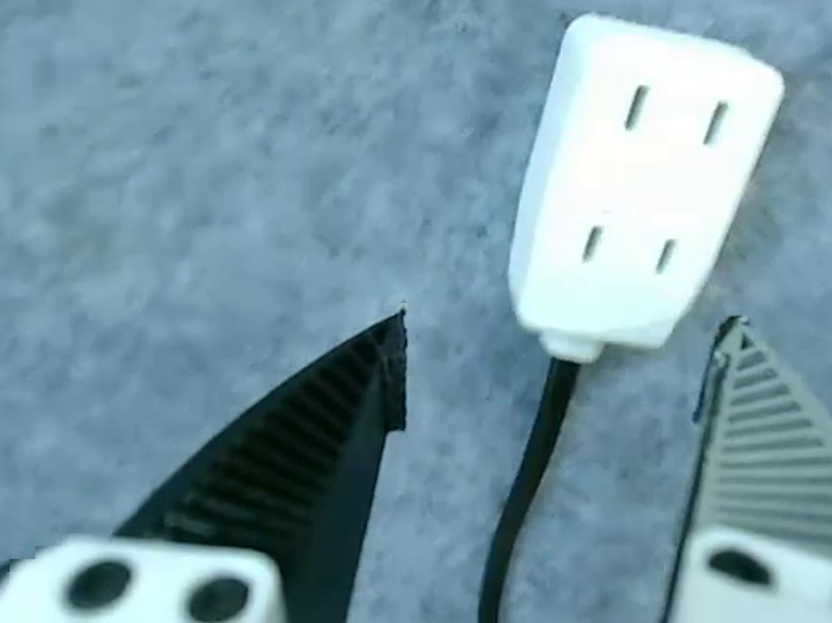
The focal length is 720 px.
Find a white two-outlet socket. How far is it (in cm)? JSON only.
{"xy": [638, 183], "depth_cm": 11.2}
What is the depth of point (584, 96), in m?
0.107
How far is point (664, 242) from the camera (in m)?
0.116
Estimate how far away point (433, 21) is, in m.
0.119
